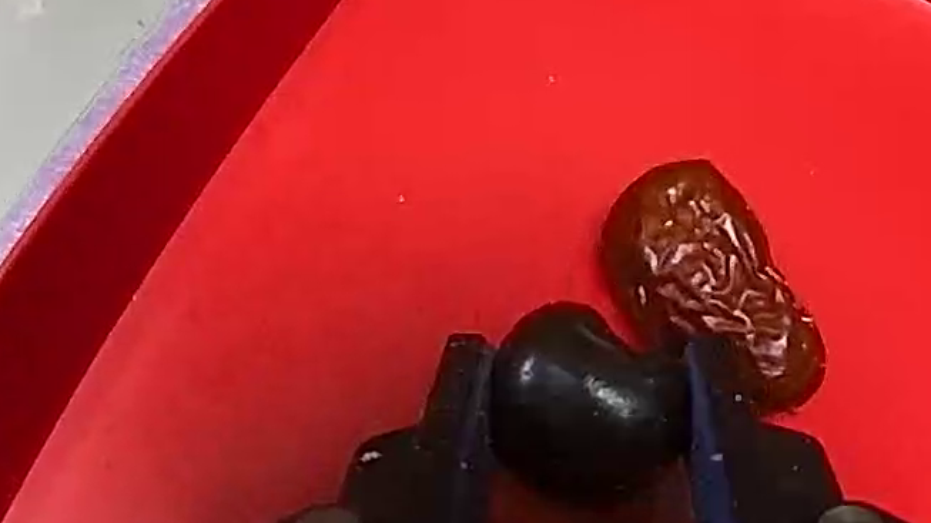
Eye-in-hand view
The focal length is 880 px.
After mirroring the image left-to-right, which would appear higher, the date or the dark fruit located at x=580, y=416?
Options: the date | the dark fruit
the date
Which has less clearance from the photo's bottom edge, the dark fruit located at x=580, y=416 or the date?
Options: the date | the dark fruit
the dark fruit
